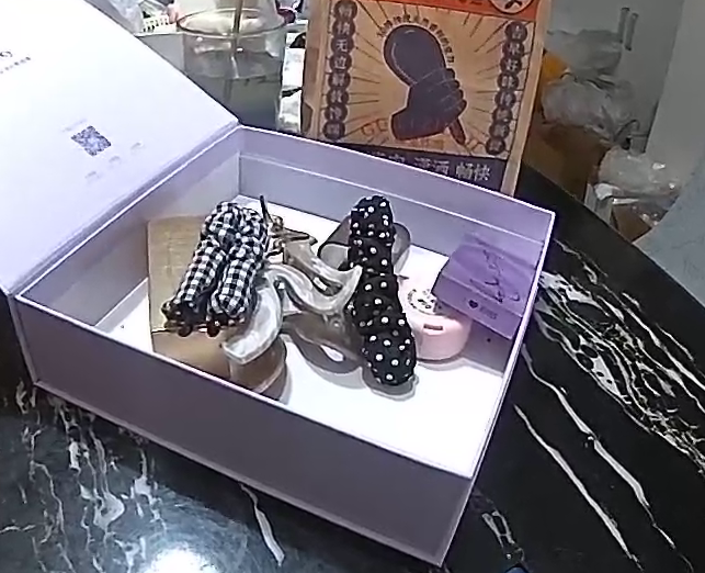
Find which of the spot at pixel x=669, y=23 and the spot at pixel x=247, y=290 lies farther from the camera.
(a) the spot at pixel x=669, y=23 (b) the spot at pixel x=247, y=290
a
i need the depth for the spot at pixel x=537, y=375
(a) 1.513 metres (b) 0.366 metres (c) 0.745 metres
b
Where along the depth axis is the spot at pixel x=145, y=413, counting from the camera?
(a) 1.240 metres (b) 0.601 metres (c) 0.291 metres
c
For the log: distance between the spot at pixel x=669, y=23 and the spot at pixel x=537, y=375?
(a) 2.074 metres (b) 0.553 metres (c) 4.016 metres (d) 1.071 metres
a
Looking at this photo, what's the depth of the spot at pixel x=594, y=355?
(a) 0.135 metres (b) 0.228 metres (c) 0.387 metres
c
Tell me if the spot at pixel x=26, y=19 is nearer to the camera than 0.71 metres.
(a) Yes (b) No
a
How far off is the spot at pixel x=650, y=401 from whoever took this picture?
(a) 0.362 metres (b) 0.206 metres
a
